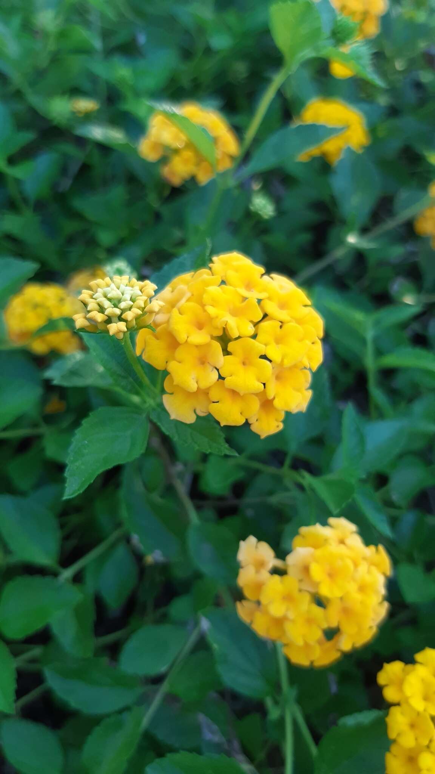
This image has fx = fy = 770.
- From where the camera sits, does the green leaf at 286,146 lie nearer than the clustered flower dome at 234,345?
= no
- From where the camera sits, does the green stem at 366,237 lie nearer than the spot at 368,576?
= no
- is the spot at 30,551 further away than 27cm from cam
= no
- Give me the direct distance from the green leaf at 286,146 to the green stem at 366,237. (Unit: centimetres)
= 8.8
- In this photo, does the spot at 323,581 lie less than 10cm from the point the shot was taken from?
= no
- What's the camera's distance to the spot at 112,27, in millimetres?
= 318
